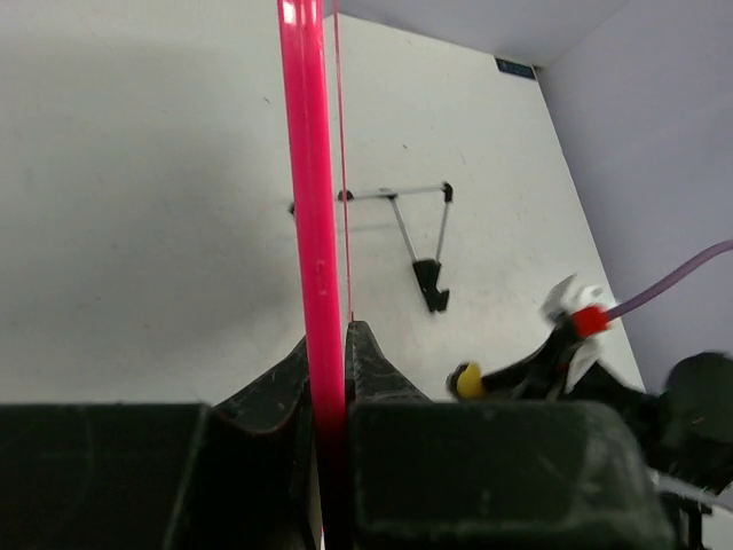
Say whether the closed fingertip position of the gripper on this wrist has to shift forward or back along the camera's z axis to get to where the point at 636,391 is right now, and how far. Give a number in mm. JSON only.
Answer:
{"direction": "forward", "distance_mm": 200}

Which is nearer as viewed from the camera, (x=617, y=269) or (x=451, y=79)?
(x=451, y=79)

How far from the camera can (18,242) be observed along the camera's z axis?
38.7 centimetres

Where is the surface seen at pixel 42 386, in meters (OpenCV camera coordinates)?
(-0.260, 0.089, 0.367)

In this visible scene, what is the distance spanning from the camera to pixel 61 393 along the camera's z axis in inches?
14.64

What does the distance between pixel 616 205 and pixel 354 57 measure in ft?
1.79

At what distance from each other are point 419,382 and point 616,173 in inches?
22.74

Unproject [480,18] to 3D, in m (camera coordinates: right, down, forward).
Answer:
(0.205, -0.435, 0.744)

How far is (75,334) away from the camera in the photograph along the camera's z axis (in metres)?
0.39

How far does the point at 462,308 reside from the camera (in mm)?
618

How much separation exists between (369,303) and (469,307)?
0.529 feet

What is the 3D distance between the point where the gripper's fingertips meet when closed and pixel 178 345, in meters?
0.33

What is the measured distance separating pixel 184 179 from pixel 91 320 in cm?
17.2

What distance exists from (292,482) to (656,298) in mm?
897

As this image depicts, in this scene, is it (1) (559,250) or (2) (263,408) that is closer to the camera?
(2) (263,408)

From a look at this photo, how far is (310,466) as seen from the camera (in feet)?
0.26

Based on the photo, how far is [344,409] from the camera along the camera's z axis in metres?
0.08

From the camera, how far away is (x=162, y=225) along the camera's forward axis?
0.45 metres

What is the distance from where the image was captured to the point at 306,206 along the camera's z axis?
0.07 meters

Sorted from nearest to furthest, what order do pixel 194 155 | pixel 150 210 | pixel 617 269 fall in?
1. pixel 150 210
2. pixel 194 155
3. pixel 617 269

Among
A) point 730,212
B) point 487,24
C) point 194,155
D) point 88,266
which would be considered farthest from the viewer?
point 487,24

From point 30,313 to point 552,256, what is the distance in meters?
0.71

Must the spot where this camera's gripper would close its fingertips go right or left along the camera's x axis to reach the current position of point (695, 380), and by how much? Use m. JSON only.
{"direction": "right", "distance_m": 0.220}

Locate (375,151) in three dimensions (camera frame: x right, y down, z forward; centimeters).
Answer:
(2.4, -17.6, 62.0)

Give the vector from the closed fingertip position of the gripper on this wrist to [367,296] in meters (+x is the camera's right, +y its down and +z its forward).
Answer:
(0.017, 0.004, 0.397)

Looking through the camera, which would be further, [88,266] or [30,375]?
[88,266]

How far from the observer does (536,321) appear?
0.68 m
